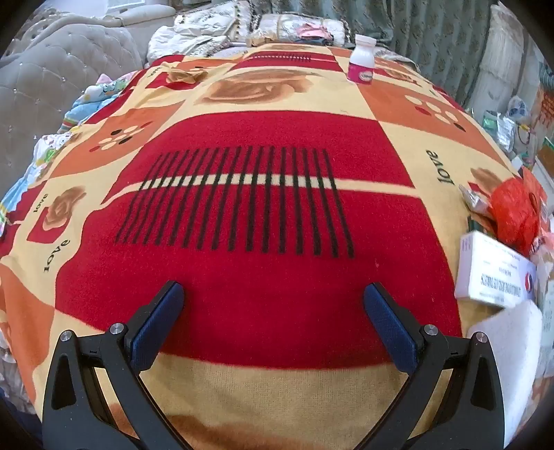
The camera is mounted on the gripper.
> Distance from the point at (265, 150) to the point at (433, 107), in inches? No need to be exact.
Roughly 15 inches in a straight line.
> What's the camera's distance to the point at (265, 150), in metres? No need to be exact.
Approximately 0.17 metres.
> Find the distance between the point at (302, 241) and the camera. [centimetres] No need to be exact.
12 centimetres from the camera.
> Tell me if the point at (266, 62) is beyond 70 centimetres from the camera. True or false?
False
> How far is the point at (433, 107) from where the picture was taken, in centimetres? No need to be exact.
Maybe 29 centimetres.
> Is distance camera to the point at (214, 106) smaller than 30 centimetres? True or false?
True
